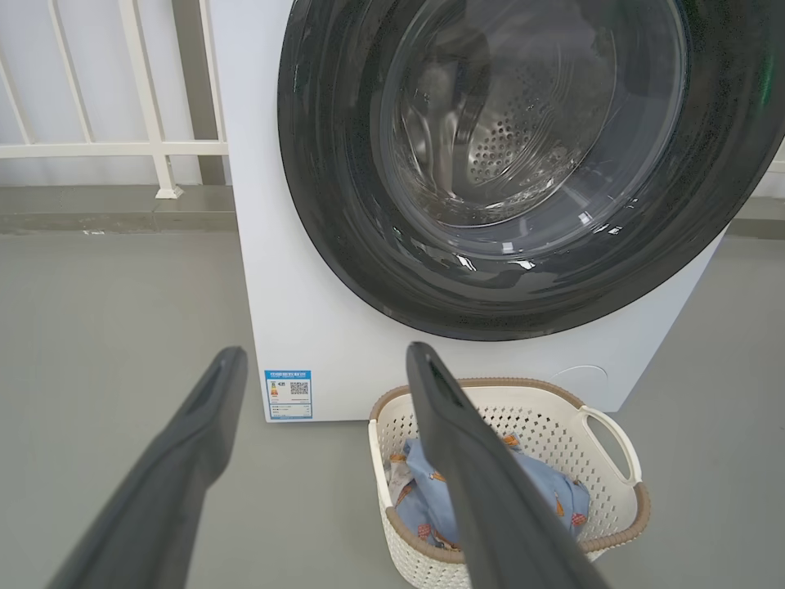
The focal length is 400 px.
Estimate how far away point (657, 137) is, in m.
0.396
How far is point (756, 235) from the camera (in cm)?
127.9
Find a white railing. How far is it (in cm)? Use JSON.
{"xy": [20, 150], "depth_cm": 110.2}
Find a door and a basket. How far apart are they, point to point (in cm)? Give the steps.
Door: at (322, 205), depth ≈ 39.8 cm
Basket: at (601, 508), depth ≈ 45.9 cm
Difference in the image plane ≈ 46.6 cm
Depth difference = 45.9 - 39.8 = 6.1 cm
Total distance = √(difference in the image plane² + depth difference²) = √(46.6² + 6.1²) = 47.0 cm
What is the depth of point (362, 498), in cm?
53.6
